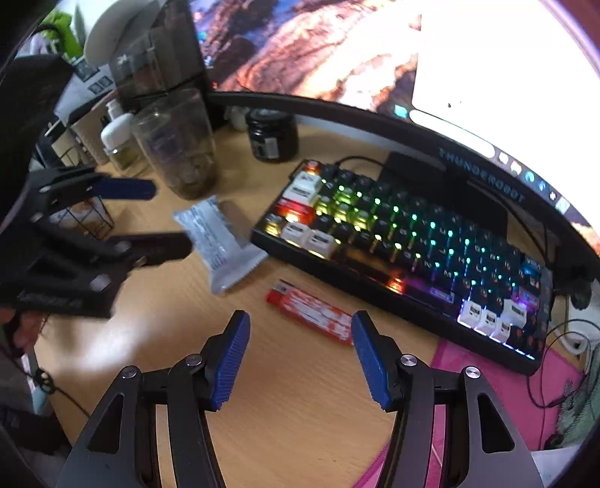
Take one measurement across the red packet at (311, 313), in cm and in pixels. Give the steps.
Physical span ≈ 2.2 cm
Edges: (306, 325), (319, 299)
Span in pixels = √((319 − 306)² + (325 − 299)²) = 29 px
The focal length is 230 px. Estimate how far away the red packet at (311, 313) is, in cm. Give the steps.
Distance = focal length × physical span ÷ span in pixels = 230 × 2.2 ÷ 29 = 17.4 cm
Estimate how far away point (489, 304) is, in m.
0.135
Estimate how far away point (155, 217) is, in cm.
25.4
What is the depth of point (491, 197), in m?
0.230
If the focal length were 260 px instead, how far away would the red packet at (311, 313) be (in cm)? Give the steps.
Distance = focal length × physical span ÷ span in pixels = 260 × 2.2 ÷ 29 = 19.7 cm
